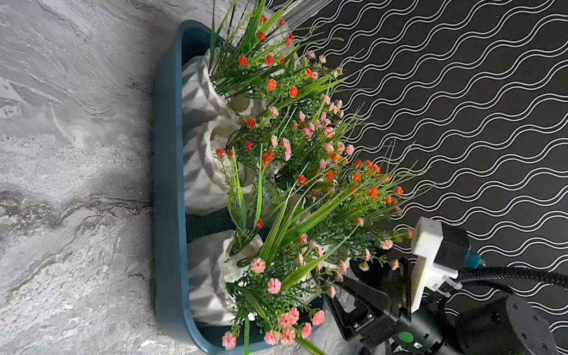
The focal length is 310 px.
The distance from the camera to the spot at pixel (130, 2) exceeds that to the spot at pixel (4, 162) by 16 cm.
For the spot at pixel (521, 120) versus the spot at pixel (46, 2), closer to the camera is the spot at pixel (46, 2).
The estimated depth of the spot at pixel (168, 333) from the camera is 29 cm.
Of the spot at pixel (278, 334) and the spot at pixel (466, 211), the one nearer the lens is the spot at pixel (278, 334).
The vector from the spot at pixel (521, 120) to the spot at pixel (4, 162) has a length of 79 cm.
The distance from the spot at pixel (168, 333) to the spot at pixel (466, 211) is 65 cm.
